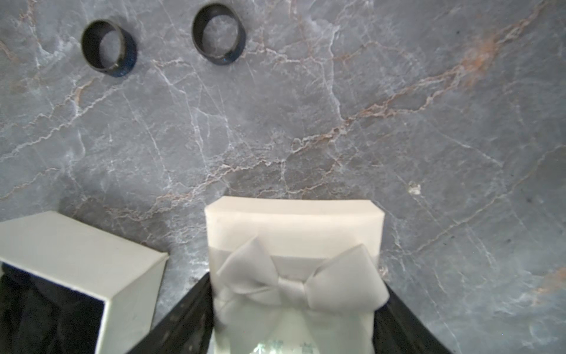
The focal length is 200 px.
**What's the depth to the spot at pixel (278, 111)? (in meters)**
Roughly 0.097 metres

**which one closer to camera, the spot at pixel (62, 180) or the spot at pixel (458, 220)?**
The spot at pixel (458, 220)

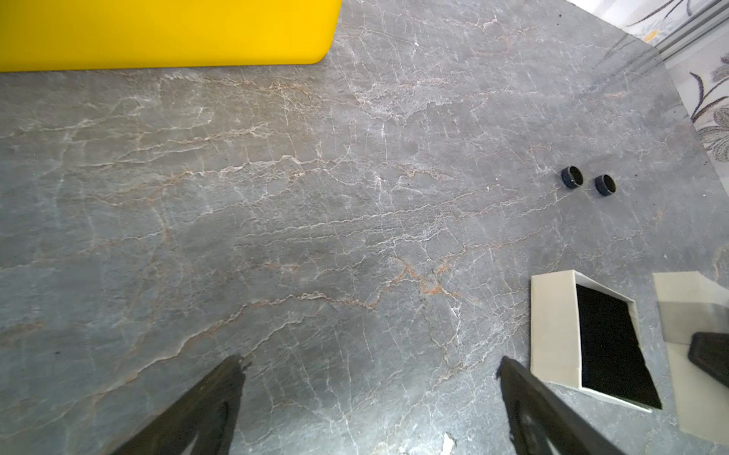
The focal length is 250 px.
**What's the depth to the spot at pixel (237, 80)? (in meters)**
Roughly 0.165 metres

**which one closer to camera, the spot at pixel (331, 326) or the spot at pixel (528, 49)?**
The spot at pixel (331, 326)

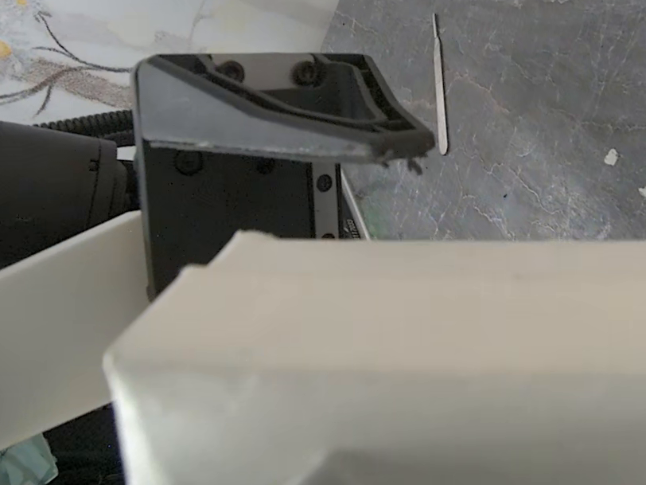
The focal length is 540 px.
**What's the depth to the spot at pixel (45, 385)? (in meters)**
Roughly 0.164 metres

**which one closer to camera, the spot at pixel (41, 263) or the spot at pixel (22, 168)?**
The spot at pixel (41, 263)

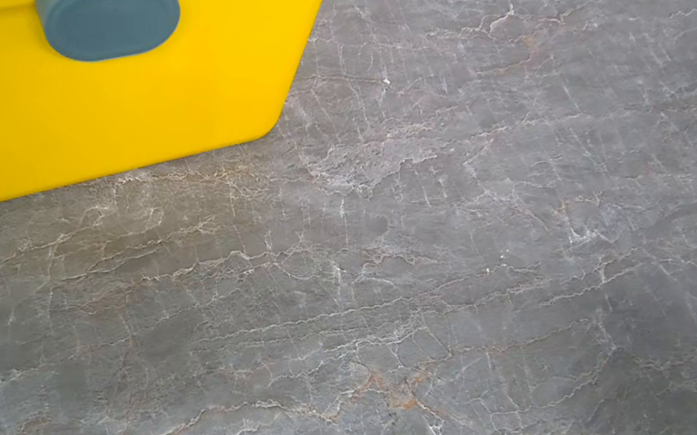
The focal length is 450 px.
**What's the depth to the spot at pixel (521, 131)? (in meters)**
Roughly 0.383 metres

**which one closer to camera, the spot at pixel (271, 269) or the spot at pixel (313, 141)?**
The spot at pixel (271, 269)

